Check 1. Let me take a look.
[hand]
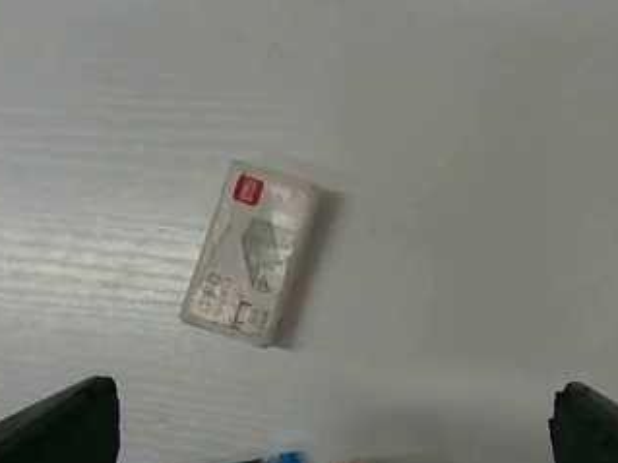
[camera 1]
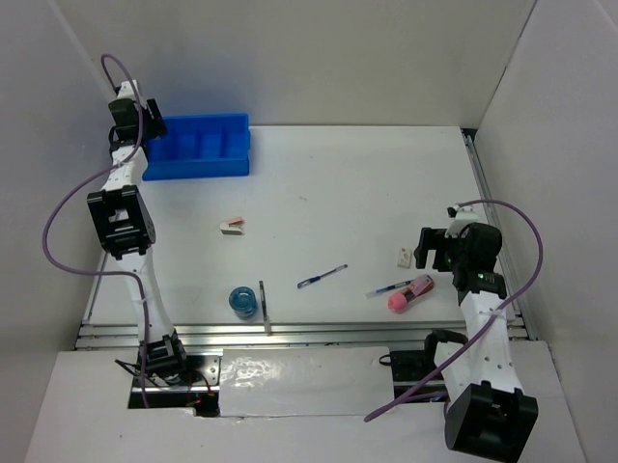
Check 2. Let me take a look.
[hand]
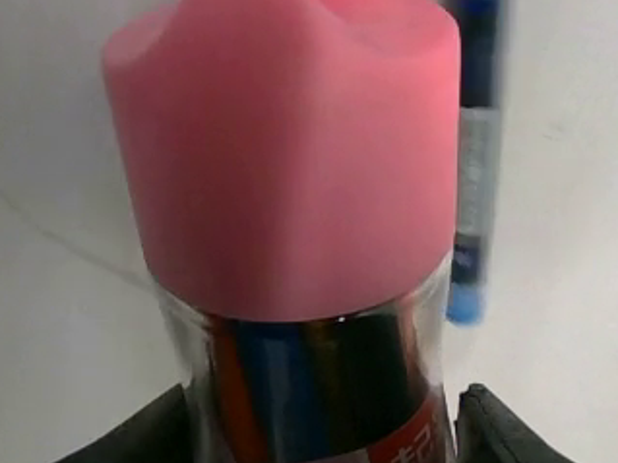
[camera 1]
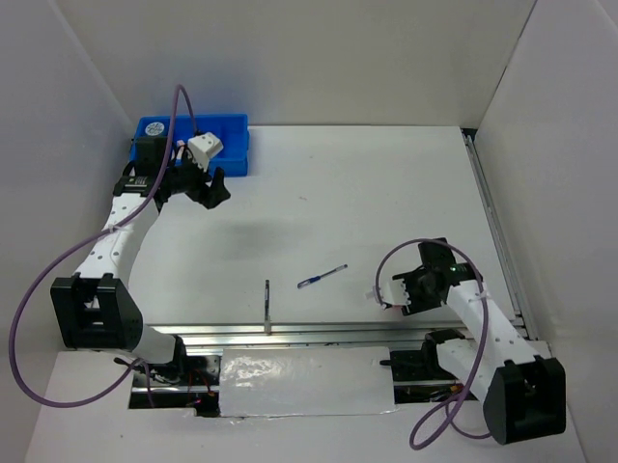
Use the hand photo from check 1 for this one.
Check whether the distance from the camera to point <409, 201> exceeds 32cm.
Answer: No
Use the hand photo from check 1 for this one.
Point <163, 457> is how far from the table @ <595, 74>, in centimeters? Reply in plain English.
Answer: Approximately 19.0cm.
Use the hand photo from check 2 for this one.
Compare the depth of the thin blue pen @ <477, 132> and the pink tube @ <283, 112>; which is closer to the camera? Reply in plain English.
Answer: The pink tube.
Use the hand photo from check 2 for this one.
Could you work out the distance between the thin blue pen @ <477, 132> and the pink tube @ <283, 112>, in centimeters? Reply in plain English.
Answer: Approximately 6.2cm.
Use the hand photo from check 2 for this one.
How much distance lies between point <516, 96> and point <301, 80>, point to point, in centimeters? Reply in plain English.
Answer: roughly 6.9cm
